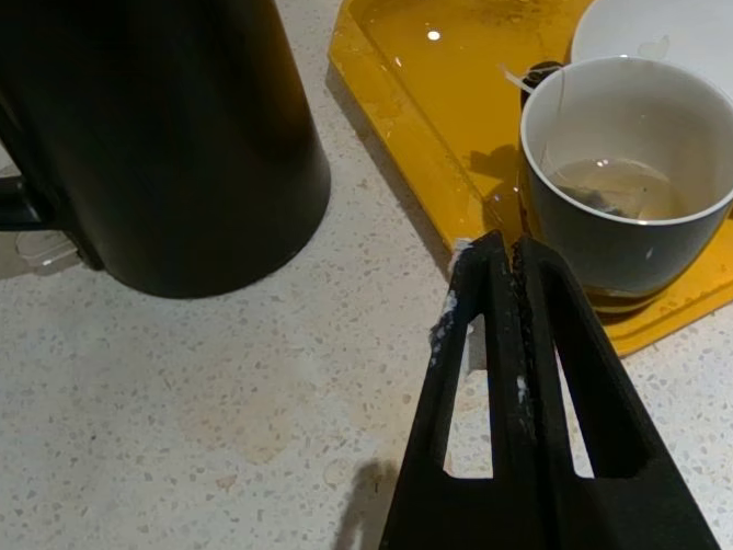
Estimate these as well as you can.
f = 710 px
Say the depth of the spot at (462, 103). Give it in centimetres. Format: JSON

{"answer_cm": 42.7}

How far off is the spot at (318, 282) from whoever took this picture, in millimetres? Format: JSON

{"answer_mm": 371}

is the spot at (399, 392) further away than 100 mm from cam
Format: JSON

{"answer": true}

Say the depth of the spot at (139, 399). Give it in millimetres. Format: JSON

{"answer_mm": 346}

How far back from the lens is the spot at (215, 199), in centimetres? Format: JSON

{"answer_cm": 32.5}

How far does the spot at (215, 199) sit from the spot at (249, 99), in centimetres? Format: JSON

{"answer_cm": 4.8}

